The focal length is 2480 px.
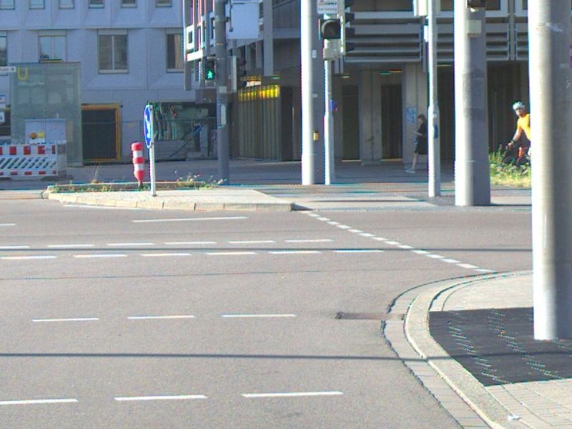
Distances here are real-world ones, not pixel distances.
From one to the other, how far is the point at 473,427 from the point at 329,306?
6879 mm

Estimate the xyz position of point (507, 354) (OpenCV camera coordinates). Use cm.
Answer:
(137, 86, 1545)

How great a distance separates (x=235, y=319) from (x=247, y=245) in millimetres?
9539

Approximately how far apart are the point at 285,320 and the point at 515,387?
4.52 meters

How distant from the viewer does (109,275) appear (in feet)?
75.8

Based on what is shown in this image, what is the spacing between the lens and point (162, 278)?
74.0 ft

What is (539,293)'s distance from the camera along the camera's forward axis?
2018 cm

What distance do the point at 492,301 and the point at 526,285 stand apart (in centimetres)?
169

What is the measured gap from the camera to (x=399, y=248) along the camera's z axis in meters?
26.7

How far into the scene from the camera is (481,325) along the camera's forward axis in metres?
17.6

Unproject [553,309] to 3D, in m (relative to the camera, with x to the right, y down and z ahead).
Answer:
(2.01, 0.70, 18.73)

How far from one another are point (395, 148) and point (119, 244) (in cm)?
5207

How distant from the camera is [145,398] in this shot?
519 inches

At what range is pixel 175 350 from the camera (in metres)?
15.6

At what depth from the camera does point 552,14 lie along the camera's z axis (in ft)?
232

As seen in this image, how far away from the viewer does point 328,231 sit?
97.8 feet

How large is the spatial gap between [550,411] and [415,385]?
4.52 feet

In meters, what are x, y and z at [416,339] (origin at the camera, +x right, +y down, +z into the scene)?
(0.87, 0.83, 16.65)
